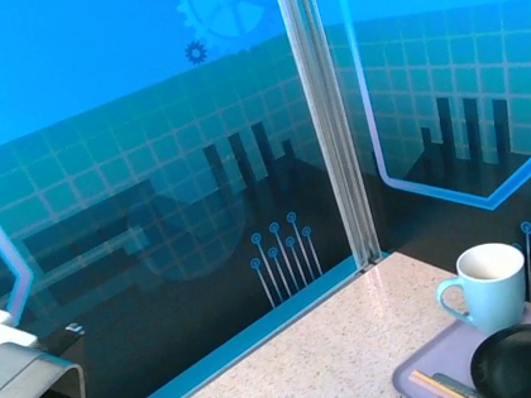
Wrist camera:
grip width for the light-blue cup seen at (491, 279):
10.7 centimetres.
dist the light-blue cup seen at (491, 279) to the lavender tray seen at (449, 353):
11.9 centimetres.
